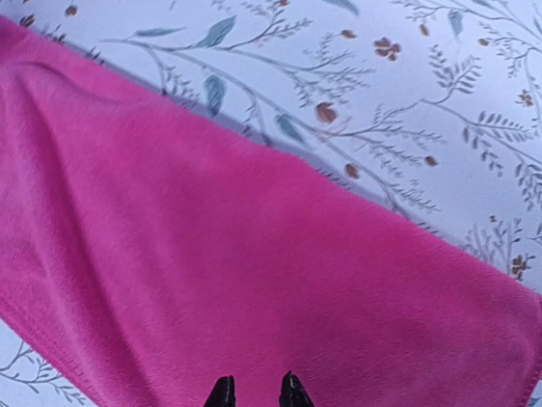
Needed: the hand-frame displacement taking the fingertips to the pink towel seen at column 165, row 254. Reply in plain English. Travel 3.8 cm to the left, 1.8 cm up and 5.2 cm forward.
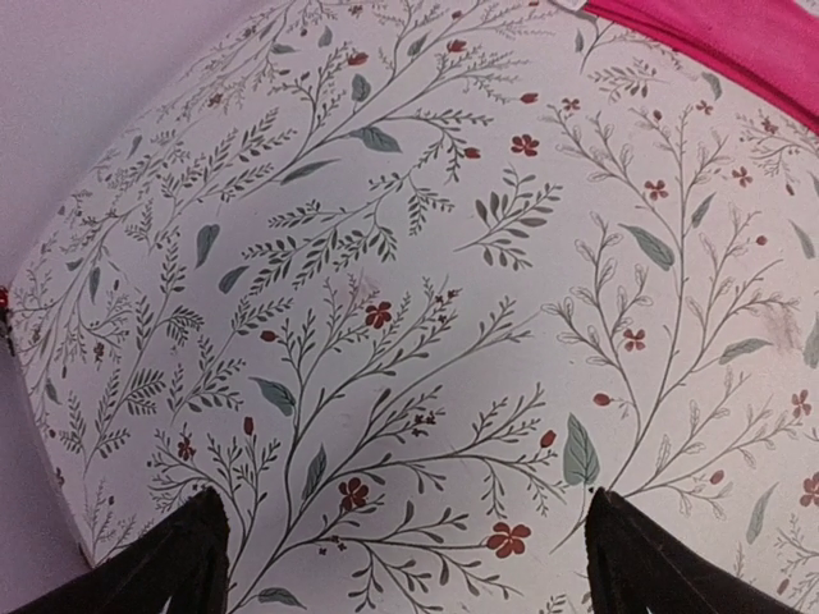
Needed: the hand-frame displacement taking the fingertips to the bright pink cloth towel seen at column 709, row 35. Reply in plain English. Travel 21.3 cm to the right, 16.3 cm up and 21.4 cm forward.
